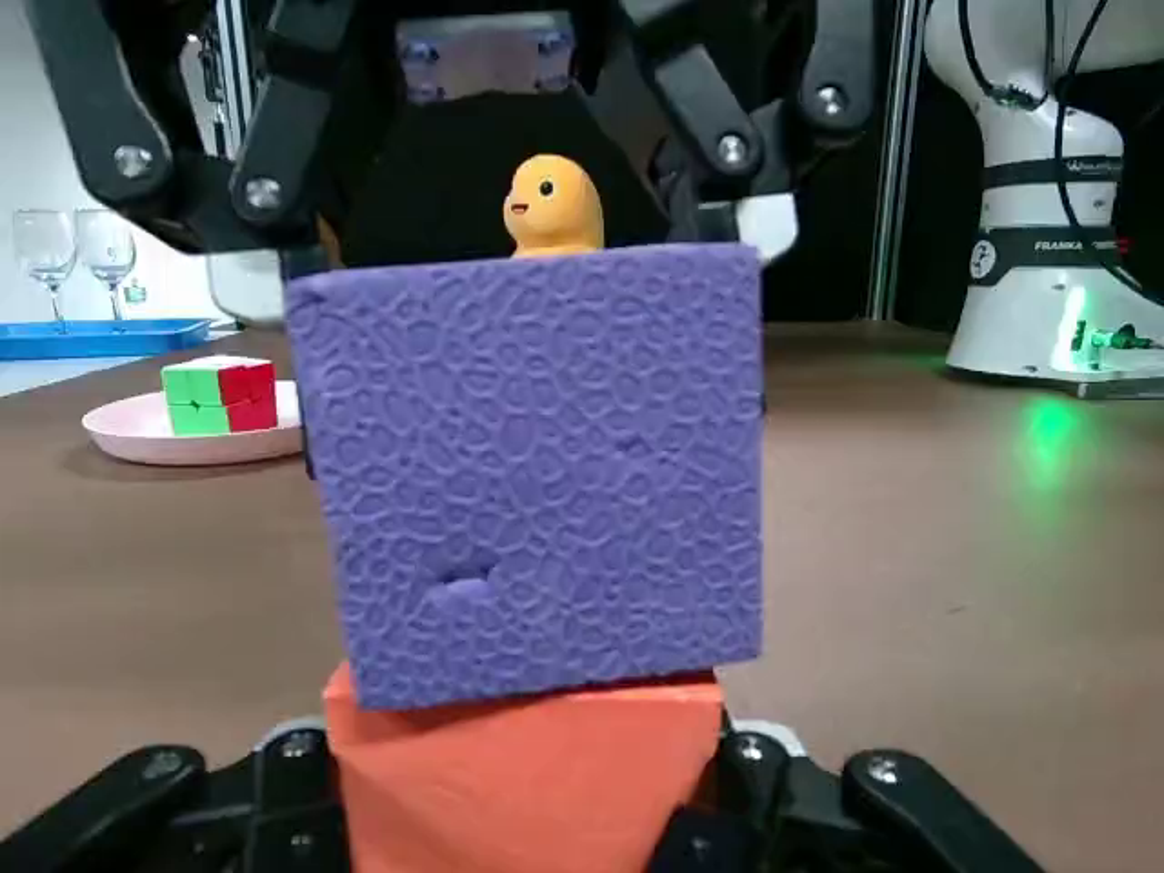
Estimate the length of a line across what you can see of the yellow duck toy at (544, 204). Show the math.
Actual size ~ 11.4 cm
Opposite edges: (503, 207), (600, 202)
Size in pixels = sqrt((600 - 503)**2 + (207 - 202)**2) = 97 px
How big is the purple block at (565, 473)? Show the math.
Actual size ~ 5.4 cm
Opposite edges: (322, 494), (759, 458)
Size in pixels = sqrt((759 - 322)**2 + (494 - 458)**2) = 438 px
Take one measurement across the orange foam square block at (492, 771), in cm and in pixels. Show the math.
Actual size ~ 5.1 cm
Opposite edges: (339, 768), (699, 777)
Size in pixels = sqrt((699 - 339)**2 + (777 - 768)**2) = 360 px
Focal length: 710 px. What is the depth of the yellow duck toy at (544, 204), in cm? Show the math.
Distance = focal length * actual size / size in pixels = 710 * 11.4 / 97 = 83.4 cm
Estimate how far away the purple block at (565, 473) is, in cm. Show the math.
Distance = focal length * actual size / size in pixels = 710 * 5.4 / 438 = 8.8 cm
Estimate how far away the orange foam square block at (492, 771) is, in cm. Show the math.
Distance = focal length * actual size / size in pixels = 710 * 5.1 / 360 = 10.1 cm
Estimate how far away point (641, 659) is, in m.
0.09
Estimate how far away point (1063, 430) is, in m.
0.51
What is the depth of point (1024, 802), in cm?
16.6
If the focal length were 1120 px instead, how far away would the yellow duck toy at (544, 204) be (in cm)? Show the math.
Distance = focal length * actual size / size in pixels = 1120 * 11.4 / 97 = 131.6 cm
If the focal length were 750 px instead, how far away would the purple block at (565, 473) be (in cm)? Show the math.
Distance = focal length * actual size / size in pixels = 750 * 5.4 / 438 = 9.2 cm
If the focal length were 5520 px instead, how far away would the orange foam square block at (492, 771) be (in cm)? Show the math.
Distance = focal length * actual size / size in pixels = 5520 * 5.1 / 360 = 78.2 cm
